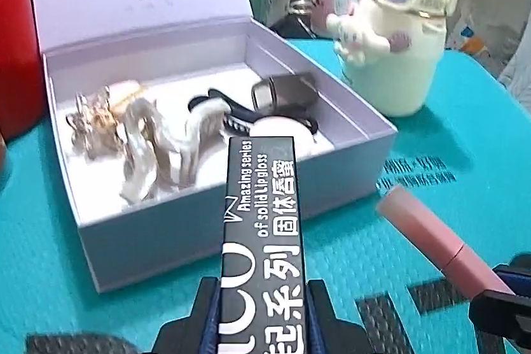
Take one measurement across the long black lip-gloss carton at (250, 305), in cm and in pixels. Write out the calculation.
Real span ≈ 2.3 cm
Edge pixels: (220, 306), (304, 304)
Apparent span = √((304 − 220)² + (306 − 304)²) = 84 px
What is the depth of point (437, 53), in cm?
32.9
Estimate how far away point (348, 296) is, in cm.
22.8
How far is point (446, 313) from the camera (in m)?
0.224
